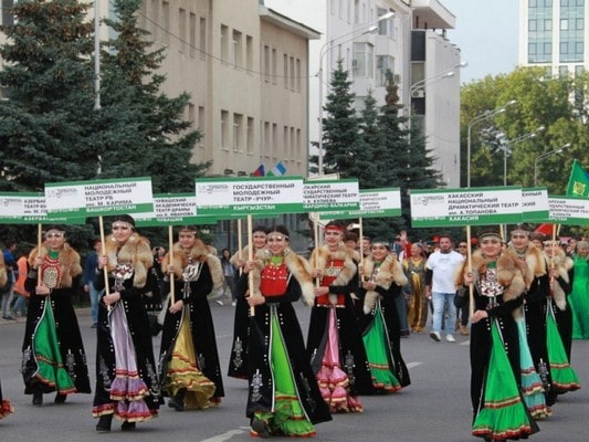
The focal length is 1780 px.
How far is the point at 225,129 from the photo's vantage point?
212 ft

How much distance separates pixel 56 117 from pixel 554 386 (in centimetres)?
2131

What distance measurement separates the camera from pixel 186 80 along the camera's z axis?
59565 mm

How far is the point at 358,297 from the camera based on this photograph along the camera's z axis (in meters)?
18.3

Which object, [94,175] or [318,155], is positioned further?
[318,155]

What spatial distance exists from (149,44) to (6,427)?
30.6 metres

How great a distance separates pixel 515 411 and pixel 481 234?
1.54m

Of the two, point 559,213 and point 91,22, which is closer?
point 559,213

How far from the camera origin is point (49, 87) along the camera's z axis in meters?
37.1

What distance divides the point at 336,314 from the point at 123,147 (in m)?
21.7

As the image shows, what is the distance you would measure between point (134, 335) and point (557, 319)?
502 cm

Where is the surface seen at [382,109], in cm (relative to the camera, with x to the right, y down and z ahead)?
(349, -439, 7034)

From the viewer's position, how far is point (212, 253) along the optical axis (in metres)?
16.6

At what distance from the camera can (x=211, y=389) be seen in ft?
53.0

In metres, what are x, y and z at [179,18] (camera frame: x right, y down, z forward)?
(-3.84, -6.77, 59.34)

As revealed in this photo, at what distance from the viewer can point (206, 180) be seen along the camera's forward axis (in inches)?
602

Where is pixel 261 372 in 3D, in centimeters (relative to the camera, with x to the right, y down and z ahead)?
(-26, 119, 1394)

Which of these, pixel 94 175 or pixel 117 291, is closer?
pixel 117 291

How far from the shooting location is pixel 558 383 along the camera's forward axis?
55.0ft

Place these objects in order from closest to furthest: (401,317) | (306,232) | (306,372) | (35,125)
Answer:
(306,372) → (401,317) → (35,125) → (306,232)

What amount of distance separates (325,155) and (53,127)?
2962 cm

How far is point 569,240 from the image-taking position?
3175 centimetres

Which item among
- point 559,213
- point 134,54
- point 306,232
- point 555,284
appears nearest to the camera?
point 555,284
